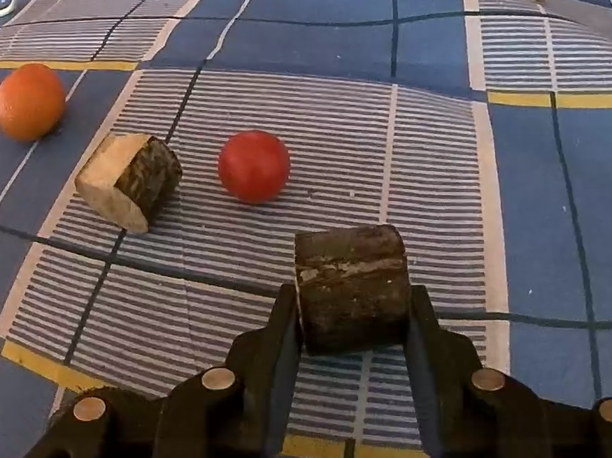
[request] From this photo, how wide is the dark bark-covered wood chunk? [meters] A rough figure will do.
[reply] Around 0.03 m across.
[request] I'm wondering whether the red ball-shaped fruit at <252, 166> is less wide than 0.04 m. (yes/no)
[reply] yes
[request] distance camera the orange fruit at <29, 100>
[meters] A rough figure will do.
[reply] About 0.15 m from the camera.
[request] What's the depth to the blue checked cloth? [meters] A rough figure will do.
[reply] About 0.16 m.
